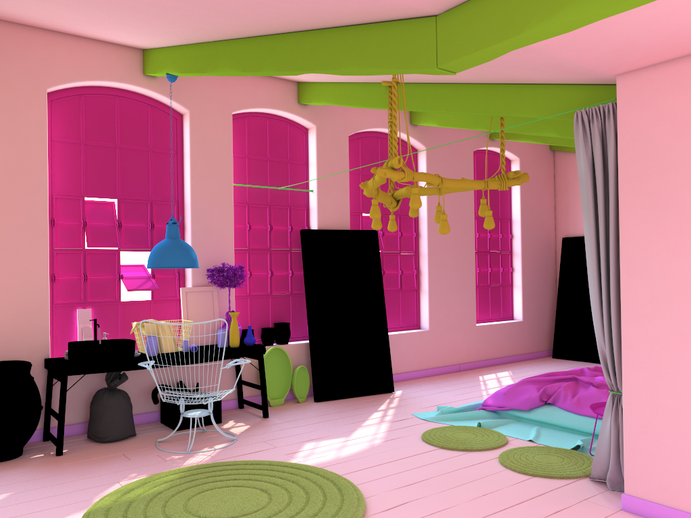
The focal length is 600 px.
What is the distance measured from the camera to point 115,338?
21.7ft

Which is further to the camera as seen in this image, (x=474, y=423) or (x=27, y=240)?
(x=474, y=423)

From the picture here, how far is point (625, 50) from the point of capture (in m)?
3.59

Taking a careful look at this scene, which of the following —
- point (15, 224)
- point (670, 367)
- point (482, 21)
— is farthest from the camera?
point (15, 224)

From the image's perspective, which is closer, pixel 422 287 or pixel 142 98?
pixel 142 98

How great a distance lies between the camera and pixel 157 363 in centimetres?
598

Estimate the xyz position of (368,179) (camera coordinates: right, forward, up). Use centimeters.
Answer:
(33, 882, 127)

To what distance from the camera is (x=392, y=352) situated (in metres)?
8.76

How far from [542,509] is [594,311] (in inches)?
55.8

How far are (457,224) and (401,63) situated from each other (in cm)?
658

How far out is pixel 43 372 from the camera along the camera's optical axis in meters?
5.97

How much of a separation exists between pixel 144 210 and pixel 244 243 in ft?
4.30

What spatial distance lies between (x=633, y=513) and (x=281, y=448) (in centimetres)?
296

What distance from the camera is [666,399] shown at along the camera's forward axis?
3.80 meters

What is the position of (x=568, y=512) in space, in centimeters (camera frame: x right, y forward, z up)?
(149, 399, -165)

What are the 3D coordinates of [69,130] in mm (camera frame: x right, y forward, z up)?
(-2931, 6363, 1440)

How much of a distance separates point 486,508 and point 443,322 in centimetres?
541

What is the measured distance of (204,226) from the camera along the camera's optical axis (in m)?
7.03

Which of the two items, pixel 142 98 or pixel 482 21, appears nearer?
pixel 482 21

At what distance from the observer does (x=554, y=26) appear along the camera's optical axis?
2.55 meters

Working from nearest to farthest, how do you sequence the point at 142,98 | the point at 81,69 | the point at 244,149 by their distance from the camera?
the point at 81,69
the point at 142,98
the point at 244,149

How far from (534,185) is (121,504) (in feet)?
29.3

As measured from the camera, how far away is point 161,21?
450cm
